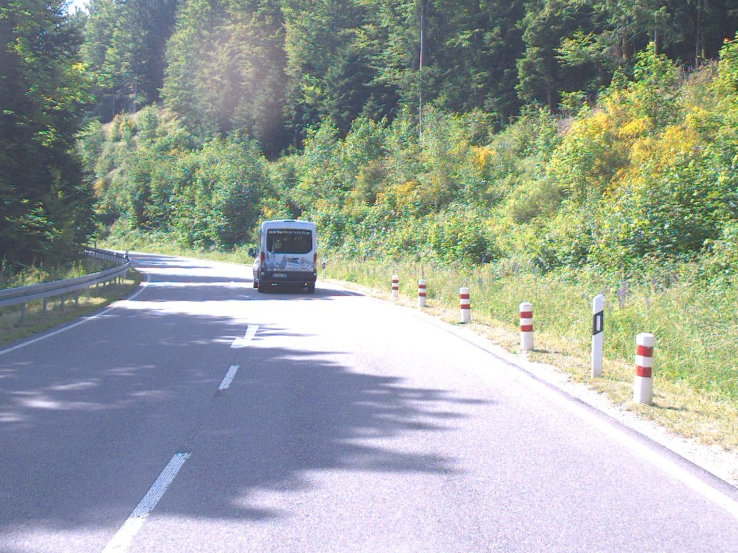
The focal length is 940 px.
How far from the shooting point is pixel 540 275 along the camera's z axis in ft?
79.2

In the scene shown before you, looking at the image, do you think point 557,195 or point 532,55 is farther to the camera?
point 532,55

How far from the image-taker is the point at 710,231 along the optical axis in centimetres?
2023

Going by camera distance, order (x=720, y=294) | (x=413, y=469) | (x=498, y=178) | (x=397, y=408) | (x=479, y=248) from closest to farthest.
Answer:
(x=413, y=469)
(x=397, y=408)
(x=720, y=294)
(x=479, y=248)
(x=498, y=178)

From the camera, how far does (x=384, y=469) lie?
6824 millimetres

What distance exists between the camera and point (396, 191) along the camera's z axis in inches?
2269

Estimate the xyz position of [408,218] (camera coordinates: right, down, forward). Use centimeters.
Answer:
(240, -333, 5689)

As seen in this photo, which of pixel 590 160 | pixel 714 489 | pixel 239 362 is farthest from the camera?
pixel 590 160

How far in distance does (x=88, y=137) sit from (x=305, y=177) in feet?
92.1

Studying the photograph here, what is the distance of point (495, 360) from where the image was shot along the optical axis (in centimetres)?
1344

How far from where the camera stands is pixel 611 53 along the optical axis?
66.3 metres

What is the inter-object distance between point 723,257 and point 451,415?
437 inches

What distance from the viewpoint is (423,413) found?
30.1ft

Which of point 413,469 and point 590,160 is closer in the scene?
point 413,469

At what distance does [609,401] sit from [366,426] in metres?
2.99

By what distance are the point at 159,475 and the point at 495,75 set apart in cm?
6965

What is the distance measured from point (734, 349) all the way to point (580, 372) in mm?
1899

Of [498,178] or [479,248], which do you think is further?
[498,178]

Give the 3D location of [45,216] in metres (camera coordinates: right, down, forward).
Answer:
(-15.26, -2.70, 44.89)

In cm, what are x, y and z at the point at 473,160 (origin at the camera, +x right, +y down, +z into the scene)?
(598, -636, 5359)

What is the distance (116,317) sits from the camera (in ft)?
73.8

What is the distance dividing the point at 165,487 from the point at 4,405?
4054 millimetres

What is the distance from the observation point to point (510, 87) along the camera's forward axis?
236 ft
